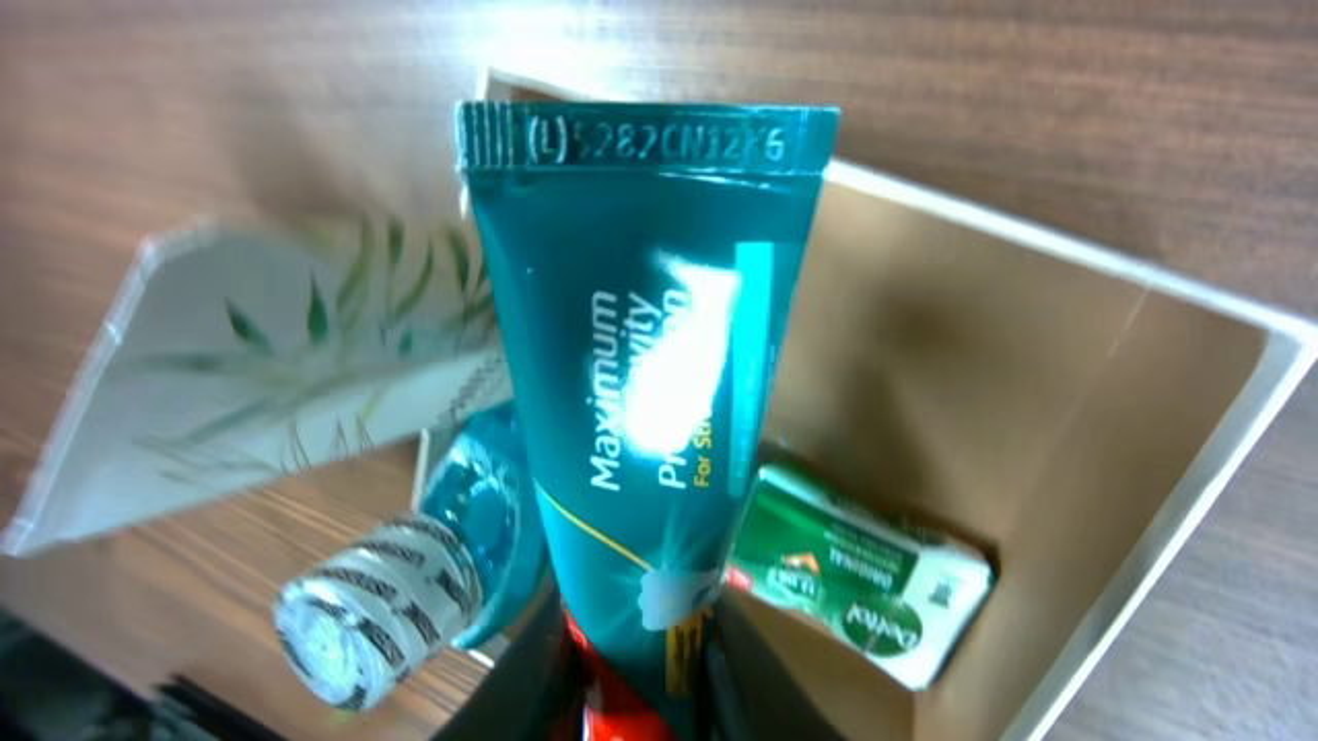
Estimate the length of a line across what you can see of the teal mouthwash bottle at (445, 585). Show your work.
Physical span ≈ 3.8 cm
Edge pixels: (387, 522), (490, 634)
Apparent span = √((490 - 387)² + (634 - 522)²) = 152 px
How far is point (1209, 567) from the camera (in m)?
0.22
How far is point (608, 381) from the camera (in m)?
0.06
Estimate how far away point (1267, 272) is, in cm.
19.4
